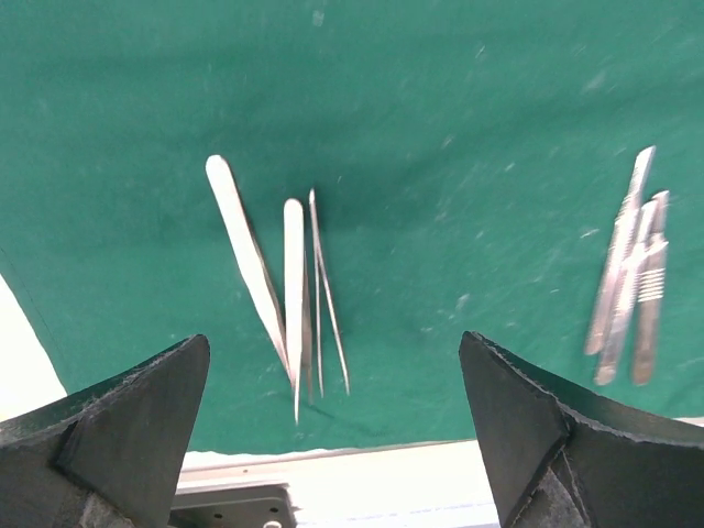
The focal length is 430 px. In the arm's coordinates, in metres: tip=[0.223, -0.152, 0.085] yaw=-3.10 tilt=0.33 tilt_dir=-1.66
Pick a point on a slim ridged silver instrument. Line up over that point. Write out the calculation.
Slim ridged silver instrument: at (651, 292)
Where the gripper would land: (334, 246)
Error right in the image ~ 0.177 m
Error up in the image ~ -0.032 m
Image right, in the arm's axes = (cos(yaw), sin(yaw)) = (cos(-3.10), sin(-3.10)) = (-0.999, -0.042)
Image up, in the arm's axes = (-sin(yaw), cos(yaw)) = (0.042, -0.999)
Move = error right * image right + error up * image up = 0.177 * (-0.999, -0.042) + (-0.032) * (0.042, -0.999) = (-0.178, 0.025) m
Target = tip + move = (0.223, -0.152) + (-0.178, 0.025) = (0.045, -0.127) m
Distance to move = sqrt((-0.178)**2 + 0.025**2) = 0.180 m
Lined up before moving (within 0.02 m)? 0.180 >= 0.02, so no
